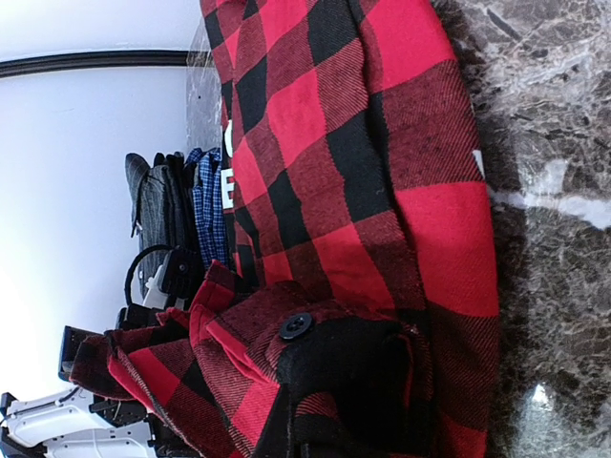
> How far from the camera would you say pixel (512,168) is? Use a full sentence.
The distance from the camera to pixel (512,168) is 81 millimetres.
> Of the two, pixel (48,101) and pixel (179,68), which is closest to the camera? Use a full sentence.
Pixel (48,101) and pixel (179,68) differ in depth, and the closer of them is pixel (48,101).
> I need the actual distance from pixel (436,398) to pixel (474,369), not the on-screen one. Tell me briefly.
Straight-line distance, pixel (436,398) to pixel (474,369): 21 millimetres.
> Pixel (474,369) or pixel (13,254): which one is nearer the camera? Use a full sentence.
Looking at pixel (474,369) and pixel (13,254), what sits nearer the lens is pixel (474,369).
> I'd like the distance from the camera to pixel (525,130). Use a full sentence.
Looking through the camera, pixel (525,130) is about 75 millimetres away.
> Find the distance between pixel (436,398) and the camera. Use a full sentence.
Relative to the camera, pixel (436,398) sits at a depth of 96 millimetres.
